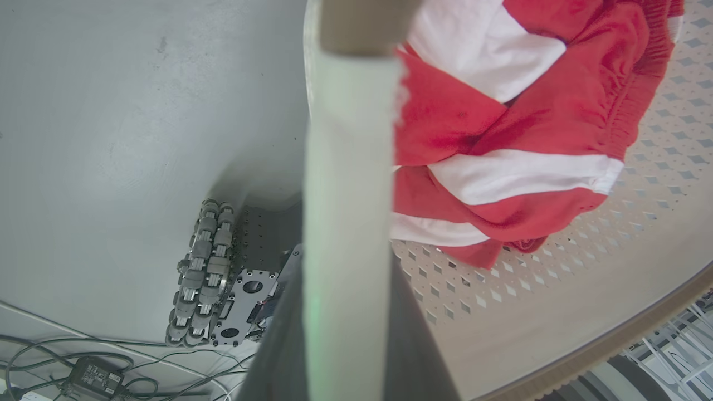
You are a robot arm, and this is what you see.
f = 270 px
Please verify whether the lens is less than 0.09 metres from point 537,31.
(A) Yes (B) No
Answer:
B
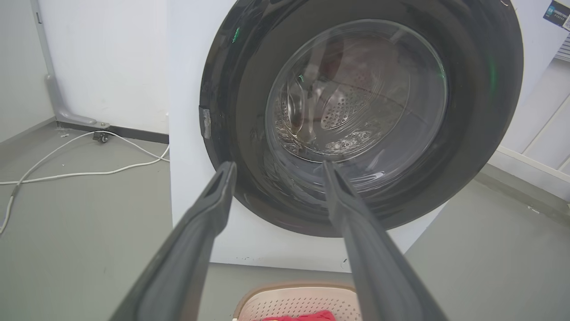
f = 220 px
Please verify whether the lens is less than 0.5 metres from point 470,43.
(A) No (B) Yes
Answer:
B
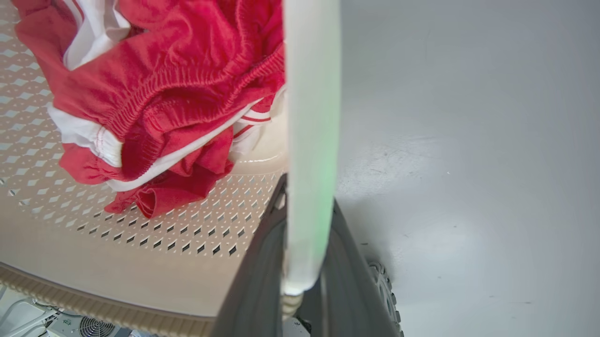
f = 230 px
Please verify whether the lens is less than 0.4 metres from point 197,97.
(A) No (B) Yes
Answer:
B
